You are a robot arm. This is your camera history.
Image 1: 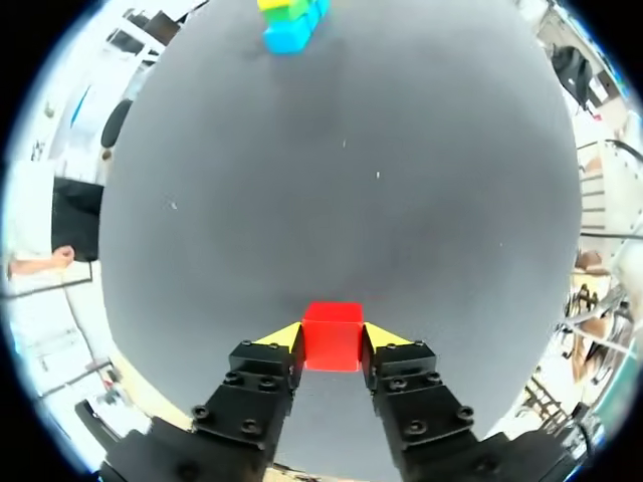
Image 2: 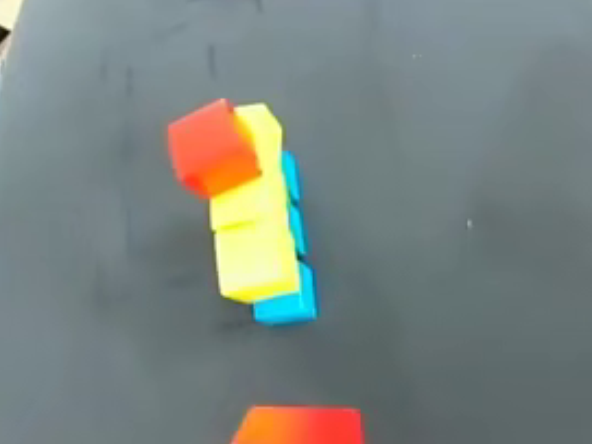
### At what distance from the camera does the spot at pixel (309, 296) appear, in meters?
0.273

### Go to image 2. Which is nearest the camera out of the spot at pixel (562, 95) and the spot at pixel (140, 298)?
spot at pixel (562, 95)

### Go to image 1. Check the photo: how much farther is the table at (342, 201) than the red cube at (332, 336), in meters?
0.040

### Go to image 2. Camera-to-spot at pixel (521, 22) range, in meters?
0.295

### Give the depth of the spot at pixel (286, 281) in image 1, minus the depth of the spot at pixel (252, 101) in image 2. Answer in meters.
-0.190

